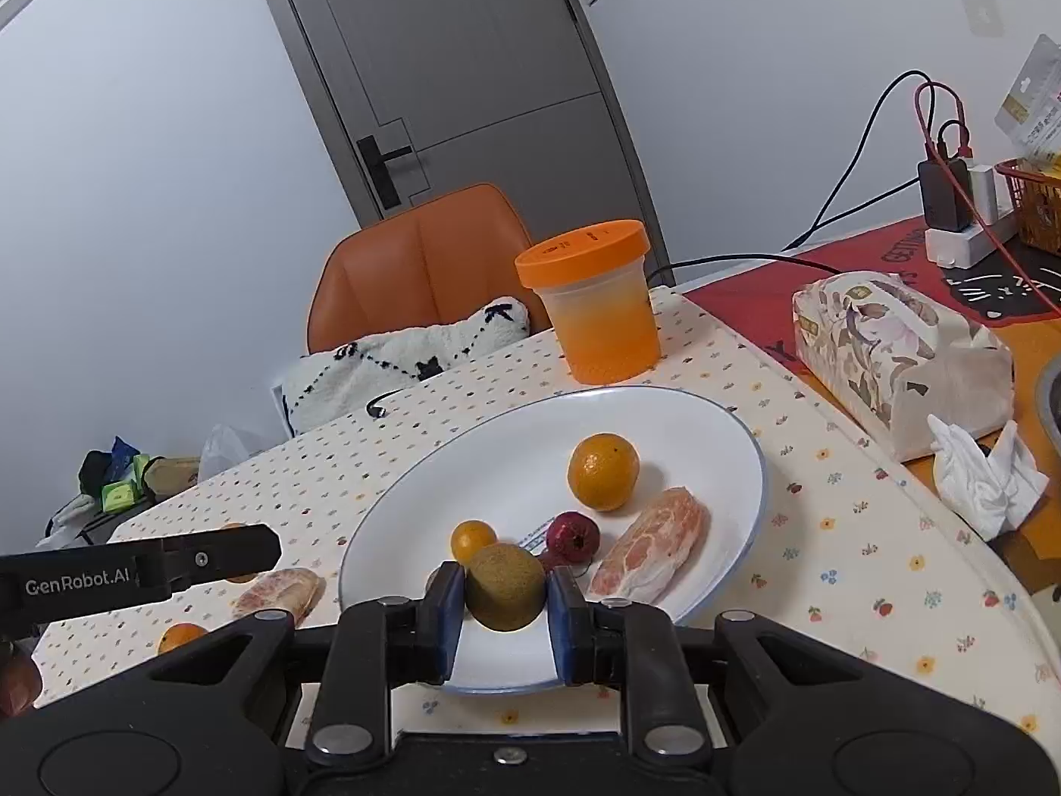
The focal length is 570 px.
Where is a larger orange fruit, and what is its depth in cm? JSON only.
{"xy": [602, 471], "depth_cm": 27.4}
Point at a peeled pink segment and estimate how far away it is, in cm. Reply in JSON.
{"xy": [648, 545], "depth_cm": 22.7}
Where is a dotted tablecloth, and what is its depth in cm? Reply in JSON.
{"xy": [836, 547], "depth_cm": 21.5}
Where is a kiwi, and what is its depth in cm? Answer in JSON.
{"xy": [506, 587], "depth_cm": 12.6}
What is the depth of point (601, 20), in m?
1.339
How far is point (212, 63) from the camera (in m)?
1.303
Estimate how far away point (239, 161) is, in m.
1.470
